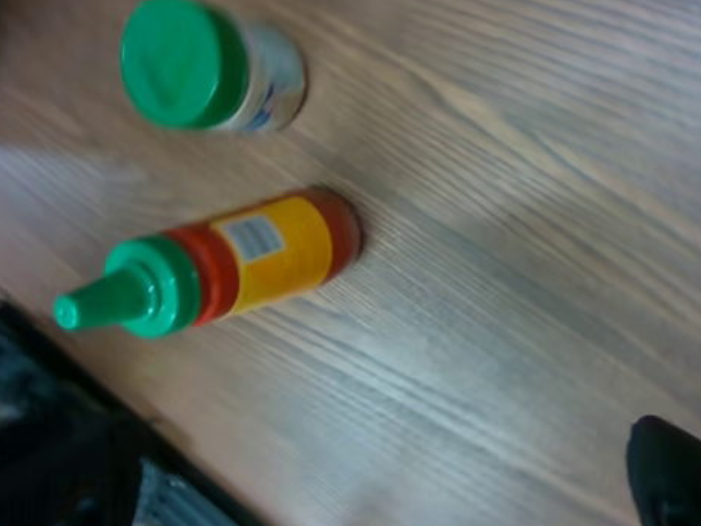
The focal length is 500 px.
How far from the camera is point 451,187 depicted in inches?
11.52

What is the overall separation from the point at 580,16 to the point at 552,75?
1.23 inches

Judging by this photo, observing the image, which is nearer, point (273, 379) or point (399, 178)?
point (399, 178)

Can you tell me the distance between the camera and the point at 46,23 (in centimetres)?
41.3

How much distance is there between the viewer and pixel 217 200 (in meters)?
0.373

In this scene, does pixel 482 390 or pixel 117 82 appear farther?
pixel 117 82

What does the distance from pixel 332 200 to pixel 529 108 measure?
12.6 cm

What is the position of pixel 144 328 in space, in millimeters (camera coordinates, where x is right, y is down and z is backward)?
(-81, 26, -205)

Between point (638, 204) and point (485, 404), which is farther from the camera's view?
point (485, 404)

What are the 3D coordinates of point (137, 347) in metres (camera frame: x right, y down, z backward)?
(-0.183, 0.073, -0.447)

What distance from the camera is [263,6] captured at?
1.064 feet

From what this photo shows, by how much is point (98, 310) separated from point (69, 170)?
304 millimetres

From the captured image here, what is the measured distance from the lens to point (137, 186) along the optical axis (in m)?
0.406

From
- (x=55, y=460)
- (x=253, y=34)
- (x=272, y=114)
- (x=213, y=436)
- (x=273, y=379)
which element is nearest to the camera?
(x=55, y=460)

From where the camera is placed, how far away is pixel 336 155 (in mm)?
323

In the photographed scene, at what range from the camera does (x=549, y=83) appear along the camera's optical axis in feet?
0.843

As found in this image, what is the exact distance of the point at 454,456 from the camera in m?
0.329

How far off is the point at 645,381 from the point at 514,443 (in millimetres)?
89

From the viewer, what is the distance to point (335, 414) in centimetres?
36.7

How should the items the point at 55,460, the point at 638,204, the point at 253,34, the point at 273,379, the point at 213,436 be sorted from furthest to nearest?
the point at 213,436
the point at 273,379
the point at 253,34
the point at 638,204
the point at 55,460

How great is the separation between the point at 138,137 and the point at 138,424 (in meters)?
0.254

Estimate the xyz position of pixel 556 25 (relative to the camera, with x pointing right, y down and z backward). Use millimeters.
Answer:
(108, -125, -250)

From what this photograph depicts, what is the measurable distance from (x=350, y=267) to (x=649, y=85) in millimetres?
202
